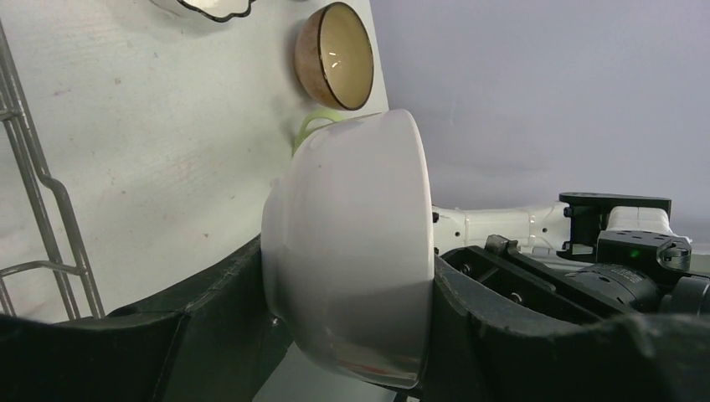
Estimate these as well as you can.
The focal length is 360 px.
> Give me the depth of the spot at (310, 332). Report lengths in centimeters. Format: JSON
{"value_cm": 11.3}
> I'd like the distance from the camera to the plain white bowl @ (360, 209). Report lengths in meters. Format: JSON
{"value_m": 0.105}
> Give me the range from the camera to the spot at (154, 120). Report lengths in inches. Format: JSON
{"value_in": 12.3}
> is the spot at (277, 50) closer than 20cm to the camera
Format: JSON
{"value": false}
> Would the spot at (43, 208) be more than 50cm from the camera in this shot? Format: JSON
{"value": false}
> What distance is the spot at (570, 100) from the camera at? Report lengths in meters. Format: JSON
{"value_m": 0.612}
